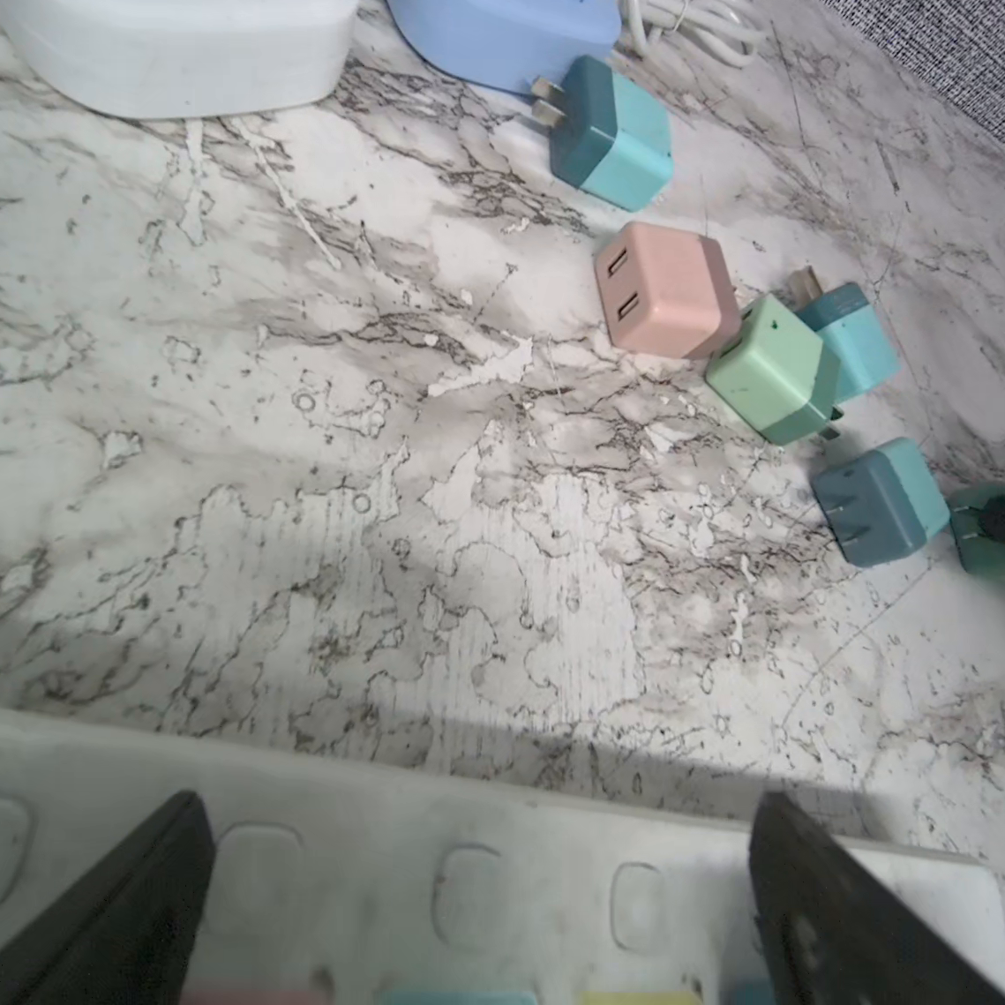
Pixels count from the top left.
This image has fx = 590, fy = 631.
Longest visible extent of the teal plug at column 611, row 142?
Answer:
Approximately 6.6 cm
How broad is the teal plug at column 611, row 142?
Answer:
Approximately 4.6 cm
